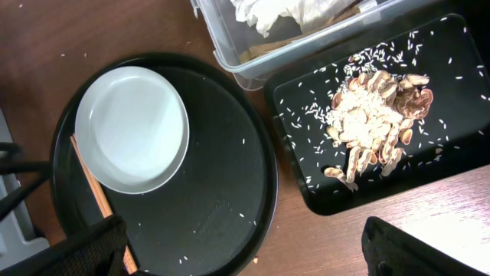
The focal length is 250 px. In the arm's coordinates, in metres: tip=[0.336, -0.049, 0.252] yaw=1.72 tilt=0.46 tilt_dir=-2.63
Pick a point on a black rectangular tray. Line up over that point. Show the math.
Black rectangular tray: pixel (449, 23)
Going straight down, the gripper lands at: (275, 163)
Offset right in the picture ≈ 0.214 m
Offset up in the picture ≈ 0.177 m
Picture right, in the arm's axes = (cos(yaw), sin(yaw)) = (cos(1.72), sin(1.72)) = (-0.149, 0.989)
Picture up, in the arm's axes = (-sin(yaw), cos(yaw)) = (-0.989, -0.149)
Move = offset right * picture right + offset up * picture up = 0.214 * (-0.149, 0.989) + 0.177 * (-0.989, -0.149) = (-0.207, 0.185) m
Target = tip + move = (0.336, -0.049) + (-0.207, 0.185) = (0.129, 0.136) m
Length of the move = sqrt((-0.207)^2 + 0.185^2) = 0.278 m
Lined up before moving (within 0.02 m)? 0.278 >= 0.02, so no
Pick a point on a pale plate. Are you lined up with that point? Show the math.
Pale plate: pixel (132, 122)
Going straight down, the gripper lands at: (275, 163)
Offset right in the picture ≈ -0.219 m
Offset up in the picture ≈ 0.057 m
Picture right, in the arm's axes = (cos(yaw), sin(yaw)) = (cos(1.72), sin(1.72)) = (-0.149, 0.989)
Picture up, in the arm's axes = (-sin(yaw), cos(yaw)) = (-0.989, -0.149)
Move = offset right * picture right + offset up * picture up = -0.219 * (-0.149, 0.989) + 0.057 * (-0.989, -0.149) = (-0.024, -0.225) m
Target = tip + move = (0.336, -0.049) + (-0.024, -0.225) = (0.312, -0.274) m
Length of the move = sqrt((-0.024)^2 + (-0.225)^2) = 0.226 m
Lined up (within 0.02 m)? 0.226 >= 0.02, so no
